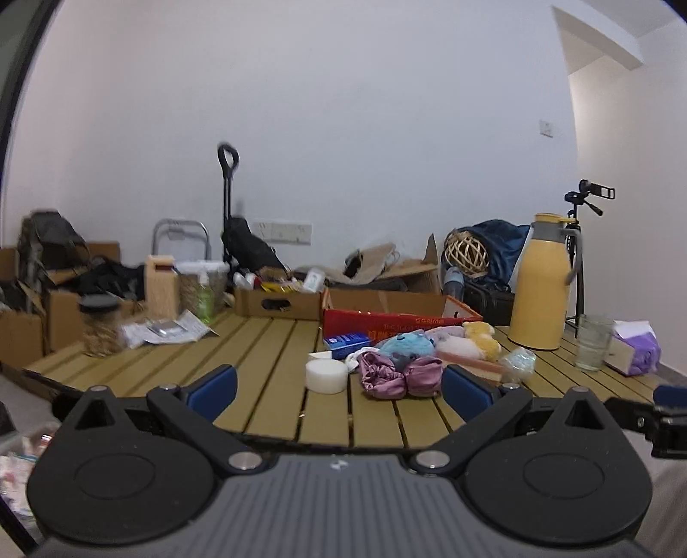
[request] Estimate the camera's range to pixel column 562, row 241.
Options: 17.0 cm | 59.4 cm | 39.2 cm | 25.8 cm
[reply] 59.4 cm
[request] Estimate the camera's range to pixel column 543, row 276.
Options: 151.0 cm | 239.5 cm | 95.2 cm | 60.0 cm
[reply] 60.0 cm
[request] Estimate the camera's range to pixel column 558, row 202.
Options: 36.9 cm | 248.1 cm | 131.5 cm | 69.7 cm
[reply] 131.5 cm
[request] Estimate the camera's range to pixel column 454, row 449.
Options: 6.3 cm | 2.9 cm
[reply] 6.3 cm
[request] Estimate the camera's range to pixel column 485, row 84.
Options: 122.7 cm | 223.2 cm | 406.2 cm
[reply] 122.7 cm
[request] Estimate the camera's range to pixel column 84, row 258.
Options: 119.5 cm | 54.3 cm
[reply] 119.5 cm
